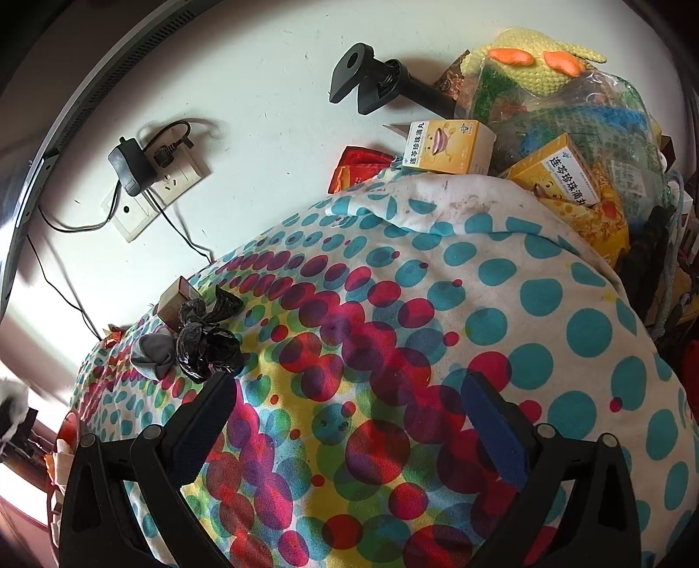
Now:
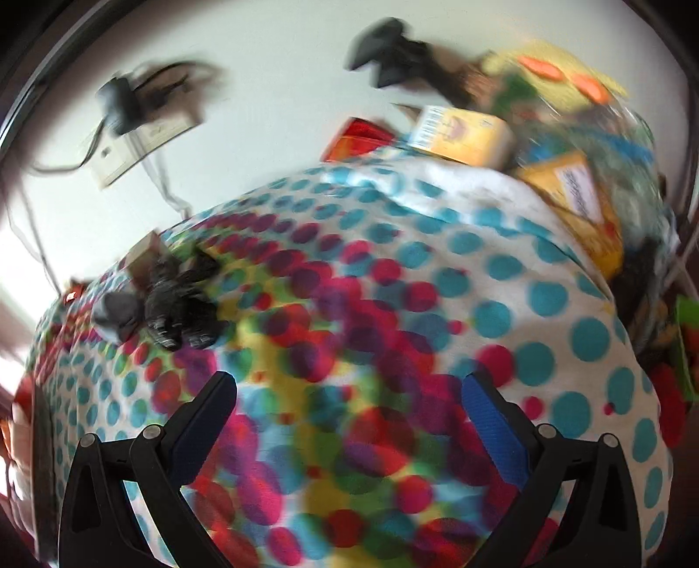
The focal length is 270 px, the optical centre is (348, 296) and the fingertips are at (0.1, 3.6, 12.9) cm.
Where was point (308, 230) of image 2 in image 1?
[317, 262]
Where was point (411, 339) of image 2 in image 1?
[406, 355]
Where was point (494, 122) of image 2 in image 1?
[473, 125]
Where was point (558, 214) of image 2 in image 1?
[549, 206]
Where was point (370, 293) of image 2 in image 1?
[371, 315]
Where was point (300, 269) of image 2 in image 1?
[311, 300]
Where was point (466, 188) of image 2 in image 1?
[456, 198]
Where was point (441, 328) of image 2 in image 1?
[436, 341]
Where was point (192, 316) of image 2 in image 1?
[217, 350]
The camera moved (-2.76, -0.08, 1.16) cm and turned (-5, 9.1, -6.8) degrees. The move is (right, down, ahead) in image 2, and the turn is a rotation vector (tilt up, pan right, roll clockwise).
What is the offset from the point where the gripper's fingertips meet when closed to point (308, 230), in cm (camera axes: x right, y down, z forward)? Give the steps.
Same point in image 1: (317, 262)
Lens distortion: small
With the camera's turn undone = (317, 262) rotated by (5, -9.1, 6.8) degrees = (278, 230)
Parallax in x = 278 - 308 = -30 px
Pixels from centre = 278 - 348 = -70 px
Depth = (focal length × move right - pixels from centre × move ahead) / parallax = (270 × (-2.76) - (-70) × 1.16) / (-30) = (-745.2 - (-81.2)) / (-30) = -664 / (-30) = 22.1 cm
Right of the camera ≈ -3.4 cm
Down from the camera ≈ -5.6 cm
Offset = (right, down, depth) - fingertips = (-3.4, -5.6, 22.1) - (0.1, 3.6, 12.9) = (-3.5, -9.2, 9.2) cm
Would the fingertips close on that exact spot? no
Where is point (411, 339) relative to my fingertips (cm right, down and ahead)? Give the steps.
Same point in image 1: (406, 355)
Lens distortion: small
With the camera's turn undone = (406, 355) rotated by (5, -9.1, 6.8) degrees = (356, 334)
Parallax in x = 356 - 411 = -55 px
Pixels from centre = 356 - 348 = 8 px
Depth = (focal length × move right - pixels from centre × move ahead) / parallax = (270 × (-2.76) - 8 × 1.16) / (-55) = (-745.2 - 9.28) / (-55) = -754.48 / (-55) = 13.7 cm
Right of the camera = (x - centre x) × depth / focal length = (411 - 348) × 13.7 / 270 = 3.2 cm
Down from the camera = (y - centre y) × depth / focal length = (339 - 296) × 13.7 / 270 = 2.2 cm
Offset = (right, down, depth) - fingertips = (3.2, 2.2, 13.7) - (0.1, 3.6, 12.9) = (3.1, -1.4, 0.8) cm
Would the fingertips close on that exact spot? maybe
